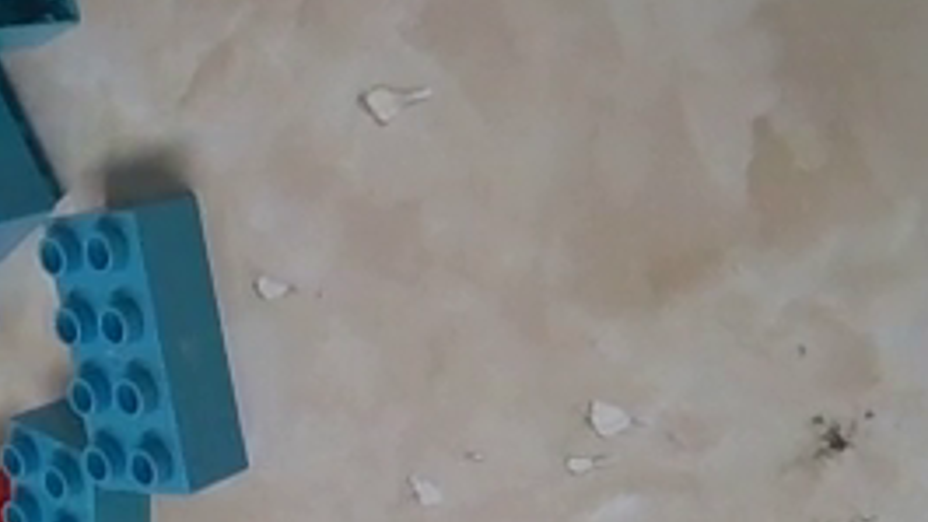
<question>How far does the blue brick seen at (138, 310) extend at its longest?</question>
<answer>about 2.5 inches</answer>
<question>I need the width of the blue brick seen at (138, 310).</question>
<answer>about 1.4 inches</answer>
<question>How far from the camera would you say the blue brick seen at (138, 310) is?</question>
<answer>about 11.7 inches</answer>
